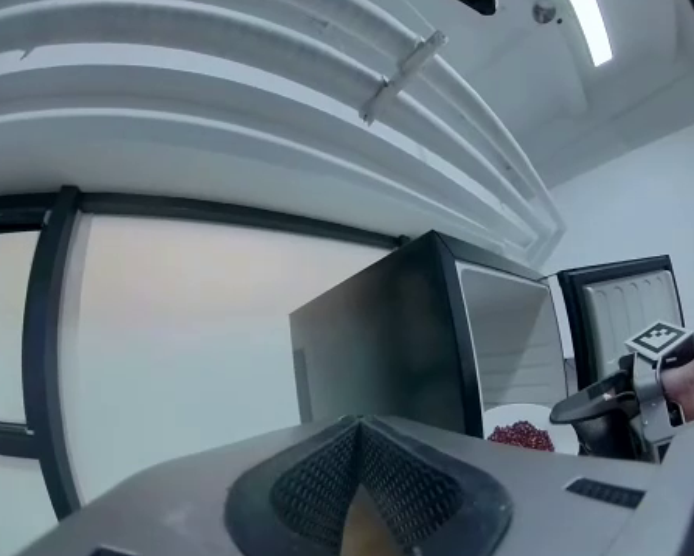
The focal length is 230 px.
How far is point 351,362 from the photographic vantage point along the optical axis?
254 mm

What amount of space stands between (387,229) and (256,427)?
1.17m

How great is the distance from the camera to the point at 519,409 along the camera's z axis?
1.210ft

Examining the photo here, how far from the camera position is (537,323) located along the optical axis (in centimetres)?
38.4

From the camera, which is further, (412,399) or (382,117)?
(382,117)

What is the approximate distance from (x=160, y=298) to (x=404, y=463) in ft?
3.09

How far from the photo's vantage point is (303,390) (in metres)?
0.37

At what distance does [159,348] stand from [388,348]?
0.83 metres

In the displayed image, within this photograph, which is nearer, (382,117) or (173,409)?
(173,409)

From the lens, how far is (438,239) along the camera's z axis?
0.18 m

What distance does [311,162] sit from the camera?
34.72 inches

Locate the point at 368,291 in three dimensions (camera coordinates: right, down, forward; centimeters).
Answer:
(2.2, 1.3, 23.8)

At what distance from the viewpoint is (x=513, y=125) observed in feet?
6.37

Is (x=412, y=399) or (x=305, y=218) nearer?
(x=412, y=399)

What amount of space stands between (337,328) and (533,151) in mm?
3411

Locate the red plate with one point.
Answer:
(522, 435)

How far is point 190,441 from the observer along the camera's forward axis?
0.59 metres

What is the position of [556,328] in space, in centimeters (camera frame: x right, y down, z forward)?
(40.6, 8.9, 35.4)
